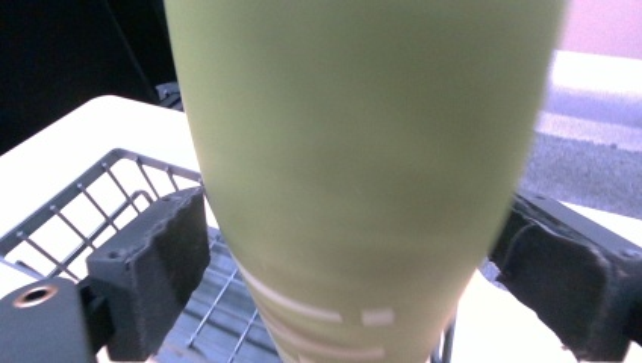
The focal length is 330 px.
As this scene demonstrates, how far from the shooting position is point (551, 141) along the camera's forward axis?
1439 mm

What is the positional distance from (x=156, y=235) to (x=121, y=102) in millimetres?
490

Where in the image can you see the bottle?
(364, 174)

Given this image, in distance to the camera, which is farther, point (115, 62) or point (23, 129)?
point (115, 62)

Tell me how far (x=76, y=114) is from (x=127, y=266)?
0.51m

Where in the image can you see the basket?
(91, 204)

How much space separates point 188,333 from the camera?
221 millimetres

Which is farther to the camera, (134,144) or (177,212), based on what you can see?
(134,144)

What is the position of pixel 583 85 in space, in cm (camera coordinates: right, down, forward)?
(128.9, -46.9, 159.8)

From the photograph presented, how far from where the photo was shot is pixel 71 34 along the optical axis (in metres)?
0.93

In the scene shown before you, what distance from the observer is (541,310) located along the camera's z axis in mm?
72

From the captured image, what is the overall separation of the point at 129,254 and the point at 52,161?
0.43 m

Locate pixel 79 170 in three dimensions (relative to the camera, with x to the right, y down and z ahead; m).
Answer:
(-0.274, -0.013, 0.372)

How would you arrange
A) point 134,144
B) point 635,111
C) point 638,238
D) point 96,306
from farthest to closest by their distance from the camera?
1. point 635,111
2. point 134,144
3. point 638,238
4. point 96,306

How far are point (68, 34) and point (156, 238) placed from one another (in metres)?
1.16

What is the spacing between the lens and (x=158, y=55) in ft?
4.04

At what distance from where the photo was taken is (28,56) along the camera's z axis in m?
0.84

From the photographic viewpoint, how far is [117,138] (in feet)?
1.34

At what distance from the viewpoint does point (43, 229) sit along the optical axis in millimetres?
317
